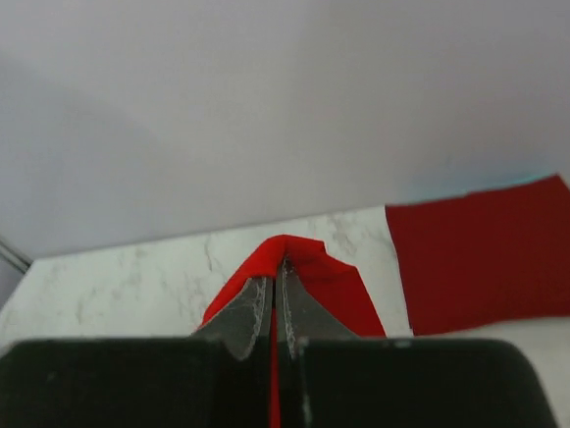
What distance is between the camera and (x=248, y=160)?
0.651m

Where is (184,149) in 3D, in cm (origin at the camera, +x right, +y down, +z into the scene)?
(-16.9, -10.9, 64.7)

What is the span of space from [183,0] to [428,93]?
34.7 centimetres

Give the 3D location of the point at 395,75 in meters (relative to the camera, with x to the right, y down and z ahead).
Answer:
(0.150, -0.188, 0.520)

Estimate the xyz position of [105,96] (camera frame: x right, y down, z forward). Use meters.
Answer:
(-0.278, -0.182, 0.588)

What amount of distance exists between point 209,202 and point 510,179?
1.719 feet

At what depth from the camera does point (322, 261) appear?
0.637ft

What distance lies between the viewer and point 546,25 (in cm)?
45.8

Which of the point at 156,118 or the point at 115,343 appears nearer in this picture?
the point at 115,343

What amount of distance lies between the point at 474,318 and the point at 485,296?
32 mm

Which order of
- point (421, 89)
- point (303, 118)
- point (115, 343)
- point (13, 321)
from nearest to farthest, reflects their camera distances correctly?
1. point (115, 343)
2. point (421, 89)
3. point (303, 118)
4. point (13, 321)

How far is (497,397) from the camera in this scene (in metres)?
0.031

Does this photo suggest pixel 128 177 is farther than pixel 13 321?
No

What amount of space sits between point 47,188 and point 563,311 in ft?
2.835

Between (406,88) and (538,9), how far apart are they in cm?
16.6

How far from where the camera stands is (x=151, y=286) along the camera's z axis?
73.0 centimetres

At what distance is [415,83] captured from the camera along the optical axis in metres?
0.527

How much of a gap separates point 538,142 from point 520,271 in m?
0.220

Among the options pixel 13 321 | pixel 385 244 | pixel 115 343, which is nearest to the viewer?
pixel 115 343

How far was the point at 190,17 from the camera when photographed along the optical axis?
0.492 m

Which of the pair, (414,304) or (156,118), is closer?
(414,304)

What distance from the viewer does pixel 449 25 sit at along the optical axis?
0.469 meters

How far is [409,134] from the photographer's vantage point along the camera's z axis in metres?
0.584
